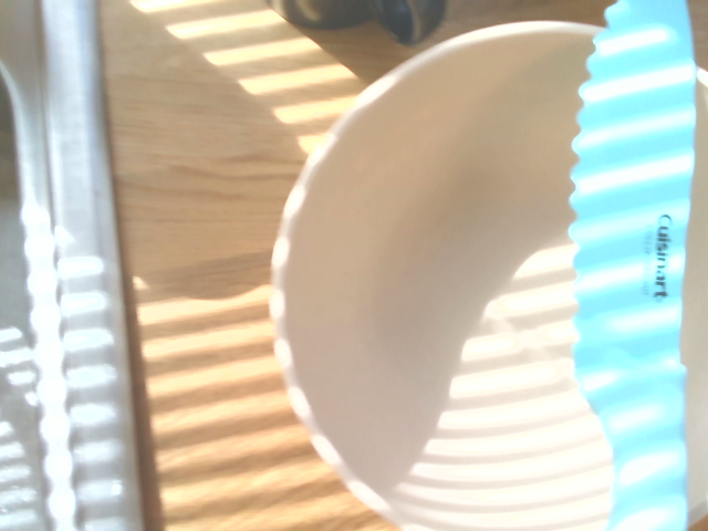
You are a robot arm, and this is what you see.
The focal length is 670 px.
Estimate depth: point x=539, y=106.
31.2 cm.

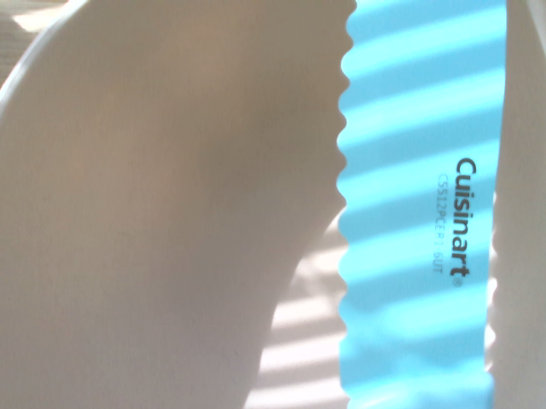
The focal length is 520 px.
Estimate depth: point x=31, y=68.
14.8 cm.

